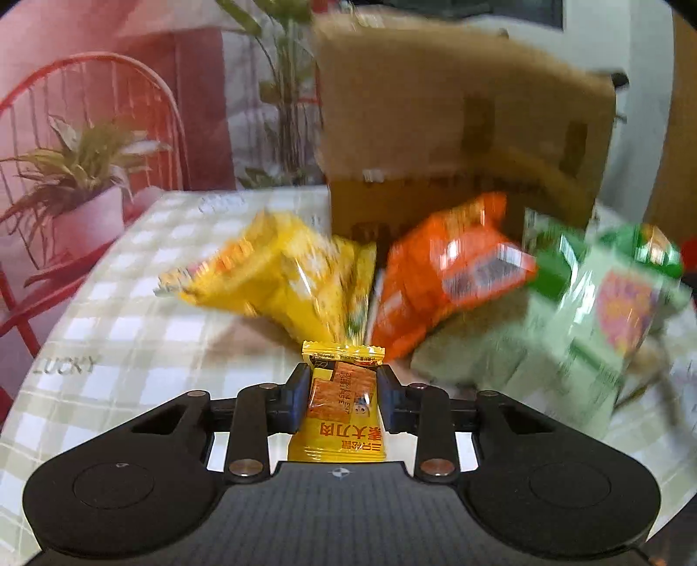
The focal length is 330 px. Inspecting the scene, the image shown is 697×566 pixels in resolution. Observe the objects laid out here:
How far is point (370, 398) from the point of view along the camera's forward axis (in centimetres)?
13.7

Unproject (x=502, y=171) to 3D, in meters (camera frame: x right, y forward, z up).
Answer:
(0.143, 0.249, 0.109)

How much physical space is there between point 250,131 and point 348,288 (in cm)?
56.5

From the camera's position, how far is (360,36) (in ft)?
0.594

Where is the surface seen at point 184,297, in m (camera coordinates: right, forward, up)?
(-0.105, 0.201, -0.002)

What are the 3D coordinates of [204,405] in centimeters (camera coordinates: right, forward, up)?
(-4.0, 8.6, -3.3)

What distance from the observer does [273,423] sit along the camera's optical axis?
94 mm

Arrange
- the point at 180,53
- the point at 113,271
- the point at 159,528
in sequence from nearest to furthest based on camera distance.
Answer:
the point at 159,528 < the point at 113,271 < the point at 180,53

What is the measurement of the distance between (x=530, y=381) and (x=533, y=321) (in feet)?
0.109

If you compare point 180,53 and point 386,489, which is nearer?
point 386,489

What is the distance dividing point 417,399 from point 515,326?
0.098m

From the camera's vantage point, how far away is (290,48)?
597 millimetres

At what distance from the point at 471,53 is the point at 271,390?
26.1 cm

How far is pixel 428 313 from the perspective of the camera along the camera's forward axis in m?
0.188

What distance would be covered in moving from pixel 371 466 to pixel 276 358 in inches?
7.11

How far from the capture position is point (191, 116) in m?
0.501

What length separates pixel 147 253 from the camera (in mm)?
356

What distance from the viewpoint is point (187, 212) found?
1.466ft

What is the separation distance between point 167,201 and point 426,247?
1.564 feet

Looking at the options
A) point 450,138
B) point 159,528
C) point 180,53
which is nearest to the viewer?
point 159,528

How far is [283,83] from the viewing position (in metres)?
0.639

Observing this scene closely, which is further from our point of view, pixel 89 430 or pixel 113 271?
pixel 113 271

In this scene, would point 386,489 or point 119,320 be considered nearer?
point 386,489
